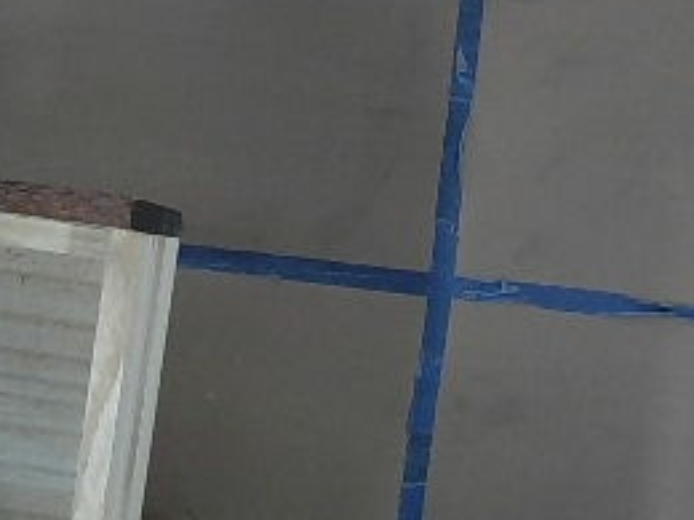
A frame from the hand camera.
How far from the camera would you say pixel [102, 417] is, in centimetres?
It's 35 centimetres away.
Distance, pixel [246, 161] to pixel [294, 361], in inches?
Straight line: 3 inches.
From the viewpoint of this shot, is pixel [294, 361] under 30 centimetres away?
nope
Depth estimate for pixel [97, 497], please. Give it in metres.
I'd say 0.35 metres.
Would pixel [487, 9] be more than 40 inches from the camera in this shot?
nope
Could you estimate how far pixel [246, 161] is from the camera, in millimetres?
I'd estimate 514 millimetres.
